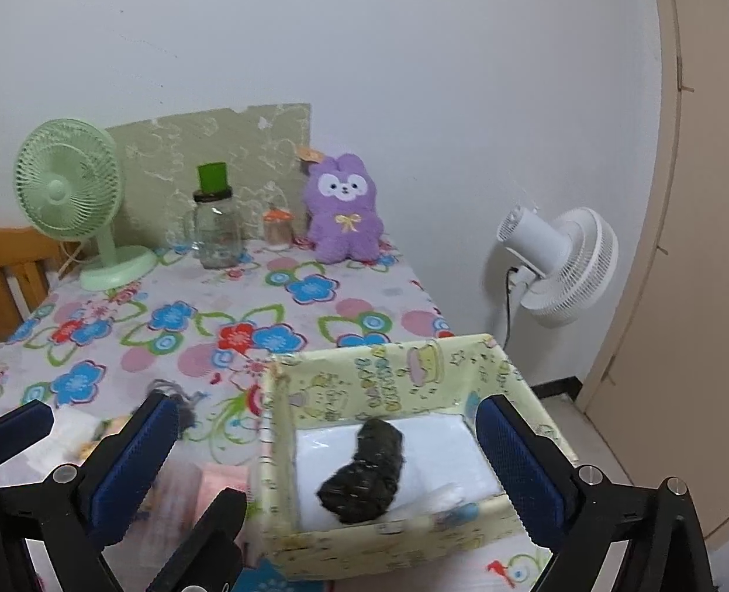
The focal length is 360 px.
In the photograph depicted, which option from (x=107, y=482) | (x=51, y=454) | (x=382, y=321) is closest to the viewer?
(x=107, y=482)

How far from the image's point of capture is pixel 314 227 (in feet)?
2.129

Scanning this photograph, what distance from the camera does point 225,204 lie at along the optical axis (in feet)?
1.896

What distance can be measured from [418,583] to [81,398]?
1.332ft

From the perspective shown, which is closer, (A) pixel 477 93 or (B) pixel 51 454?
(B) pixel 51 454

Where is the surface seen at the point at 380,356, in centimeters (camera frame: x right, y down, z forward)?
(1.4, 4.9, 29.0)

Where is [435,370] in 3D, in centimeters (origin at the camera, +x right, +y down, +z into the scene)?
(6.3, 6.4, 30.7)

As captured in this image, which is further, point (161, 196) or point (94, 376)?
point (161, 196)

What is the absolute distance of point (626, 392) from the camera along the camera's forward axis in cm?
102.3

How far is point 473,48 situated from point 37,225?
36.63 inches

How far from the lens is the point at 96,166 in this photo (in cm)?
41.0

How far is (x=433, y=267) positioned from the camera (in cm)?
88.1

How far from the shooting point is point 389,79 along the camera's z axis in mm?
639

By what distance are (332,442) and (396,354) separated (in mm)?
101

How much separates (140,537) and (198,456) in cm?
10.1

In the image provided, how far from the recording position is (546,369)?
120.3cm

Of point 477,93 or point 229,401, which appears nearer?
point 229,401

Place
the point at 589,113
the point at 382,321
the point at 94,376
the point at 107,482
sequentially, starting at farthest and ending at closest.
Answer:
1. the point at 589,113
2. the point at 382,321
3. the point at 94,376
4. the point at 107,482

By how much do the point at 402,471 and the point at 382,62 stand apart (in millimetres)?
704

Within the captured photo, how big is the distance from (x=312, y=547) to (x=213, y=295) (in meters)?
0.464

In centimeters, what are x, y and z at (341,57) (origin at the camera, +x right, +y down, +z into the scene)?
(-3.4, -47.0, 59.8)

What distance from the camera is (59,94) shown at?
1.538 feet

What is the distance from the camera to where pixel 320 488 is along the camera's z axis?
0.249 meters
